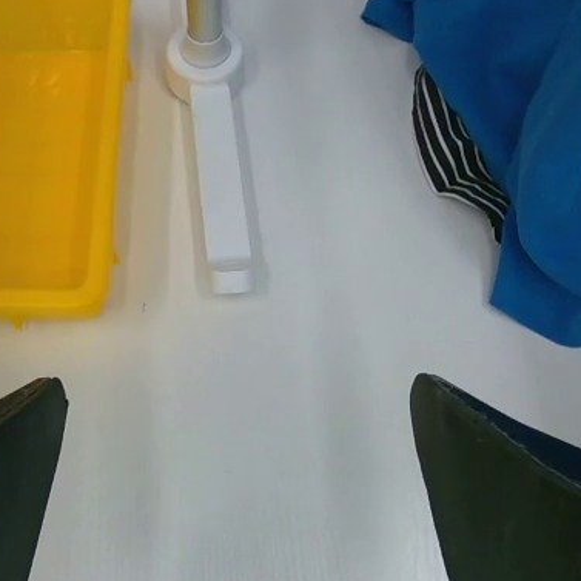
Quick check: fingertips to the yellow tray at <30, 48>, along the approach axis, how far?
36.8 centimeters

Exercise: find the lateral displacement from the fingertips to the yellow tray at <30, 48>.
Left by 15.9 centimeters

